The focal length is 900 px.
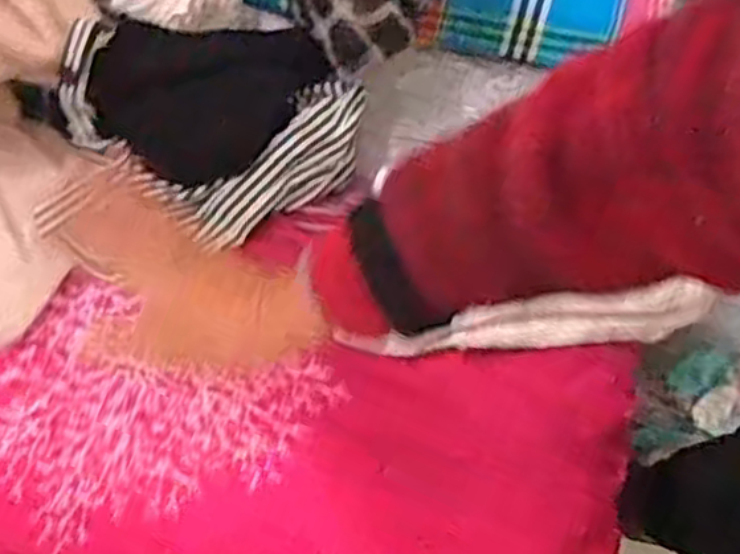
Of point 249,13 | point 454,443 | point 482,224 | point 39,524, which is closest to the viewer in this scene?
point 482,224

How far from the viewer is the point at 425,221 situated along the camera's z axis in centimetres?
39.7

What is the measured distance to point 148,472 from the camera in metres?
0.703

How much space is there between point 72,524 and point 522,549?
1.138ft

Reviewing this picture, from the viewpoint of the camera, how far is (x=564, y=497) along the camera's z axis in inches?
29.79

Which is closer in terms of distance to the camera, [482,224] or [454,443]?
[482,224]

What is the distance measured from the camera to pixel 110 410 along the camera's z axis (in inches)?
28.18

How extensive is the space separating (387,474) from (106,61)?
1.349 feet

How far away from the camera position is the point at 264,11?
0.843 m

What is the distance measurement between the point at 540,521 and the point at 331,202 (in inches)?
12.08

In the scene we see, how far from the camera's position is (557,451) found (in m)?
0.764

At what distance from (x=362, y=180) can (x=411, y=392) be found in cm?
18.9

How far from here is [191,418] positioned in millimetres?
718

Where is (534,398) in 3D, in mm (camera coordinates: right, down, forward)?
(128, 97, 766)

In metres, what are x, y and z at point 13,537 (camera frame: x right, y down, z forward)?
(-0.271, 0.197, 0.663)

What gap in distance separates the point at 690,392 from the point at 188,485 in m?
0.680

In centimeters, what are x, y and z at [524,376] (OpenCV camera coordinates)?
(12.2, 8.0, 76.9)

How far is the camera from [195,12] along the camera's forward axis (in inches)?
30.14

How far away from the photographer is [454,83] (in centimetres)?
82.2

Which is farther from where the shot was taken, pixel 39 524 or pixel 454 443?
pixel 454 443

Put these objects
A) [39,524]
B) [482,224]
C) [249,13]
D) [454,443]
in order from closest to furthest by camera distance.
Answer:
[482,224] → [39,524] → [454,443] → [249,13]

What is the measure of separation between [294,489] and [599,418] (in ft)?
0.846
